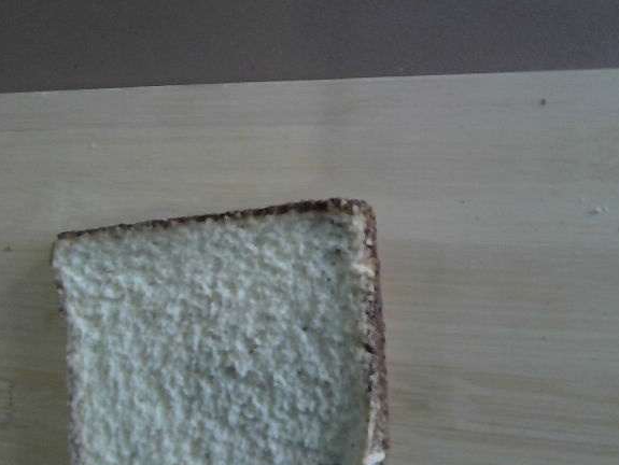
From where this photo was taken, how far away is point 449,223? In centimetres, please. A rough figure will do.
About 16 cm from the camera.

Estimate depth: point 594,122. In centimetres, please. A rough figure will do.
It's 16 cm away.

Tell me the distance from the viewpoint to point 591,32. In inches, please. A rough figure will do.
7 in.

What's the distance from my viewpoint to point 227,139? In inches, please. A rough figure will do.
Depth: 7 in.

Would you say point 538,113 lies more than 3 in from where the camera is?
yes

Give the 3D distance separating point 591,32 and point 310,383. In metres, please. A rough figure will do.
approx 0.15 m

